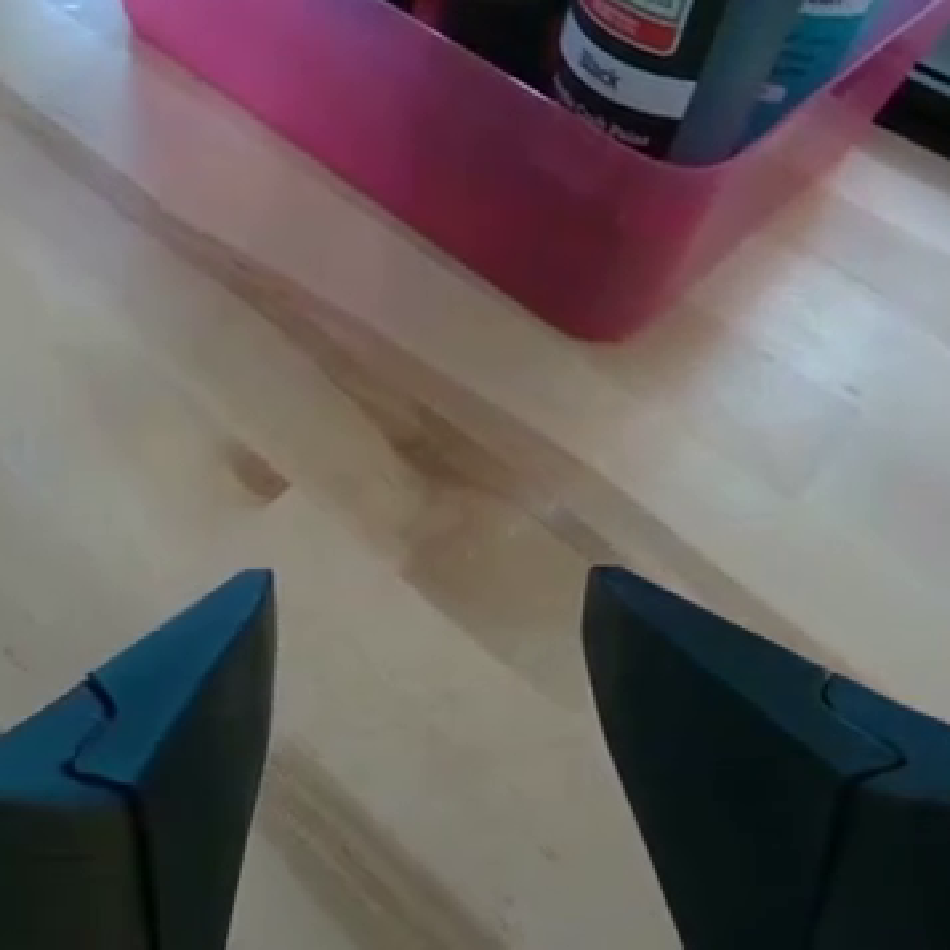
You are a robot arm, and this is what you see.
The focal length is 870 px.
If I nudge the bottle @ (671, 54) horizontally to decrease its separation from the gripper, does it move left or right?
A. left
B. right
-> A. left
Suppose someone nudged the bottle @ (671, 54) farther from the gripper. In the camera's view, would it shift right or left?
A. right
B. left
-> A. right
